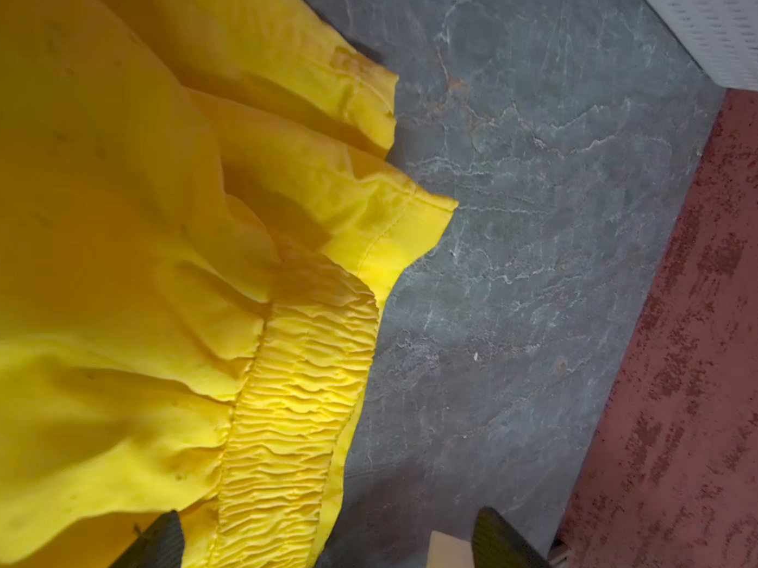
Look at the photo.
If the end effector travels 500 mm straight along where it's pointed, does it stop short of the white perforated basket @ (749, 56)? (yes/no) no
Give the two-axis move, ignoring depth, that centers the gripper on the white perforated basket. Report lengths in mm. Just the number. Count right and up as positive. [294, 128]
